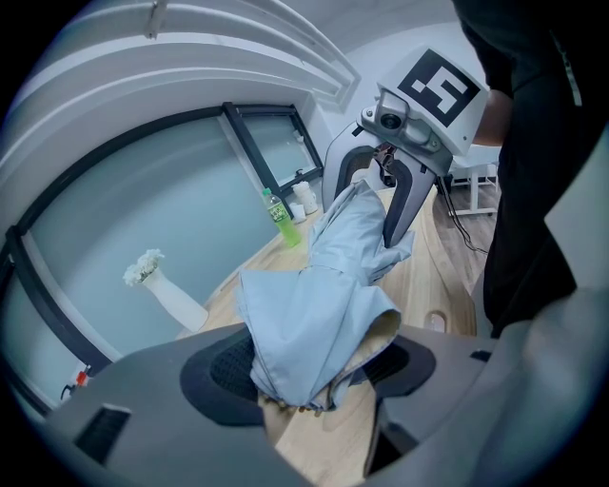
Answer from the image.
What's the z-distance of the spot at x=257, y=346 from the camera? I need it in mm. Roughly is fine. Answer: 73 mm
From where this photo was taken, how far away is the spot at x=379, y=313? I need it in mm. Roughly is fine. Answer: 78 mm
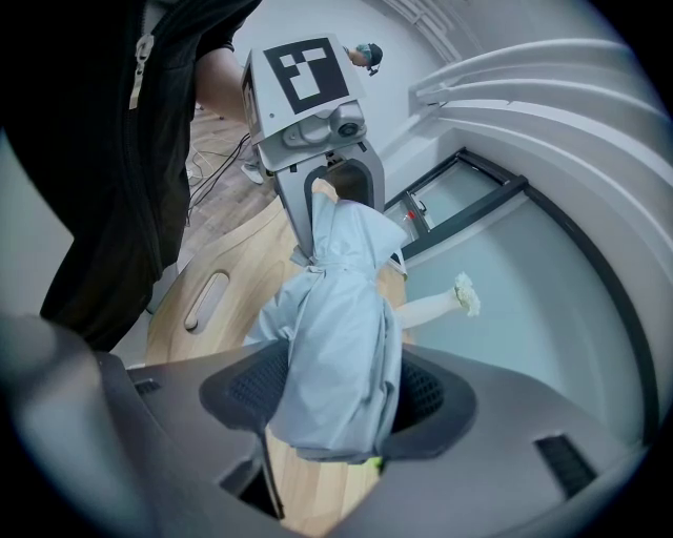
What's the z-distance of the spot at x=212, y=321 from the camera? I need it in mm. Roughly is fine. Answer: 216 mm
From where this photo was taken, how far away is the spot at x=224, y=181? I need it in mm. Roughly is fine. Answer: 1185 mm
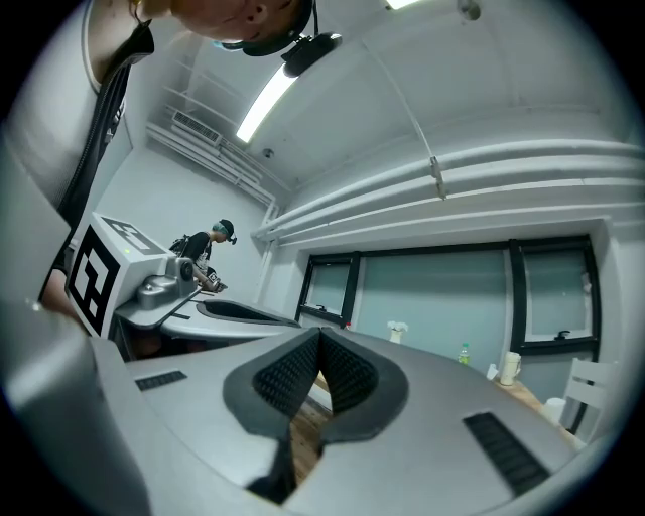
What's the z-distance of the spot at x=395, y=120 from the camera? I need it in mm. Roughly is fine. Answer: 1502 mm
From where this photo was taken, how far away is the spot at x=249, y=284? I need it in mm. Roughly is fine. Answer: 2619 mm
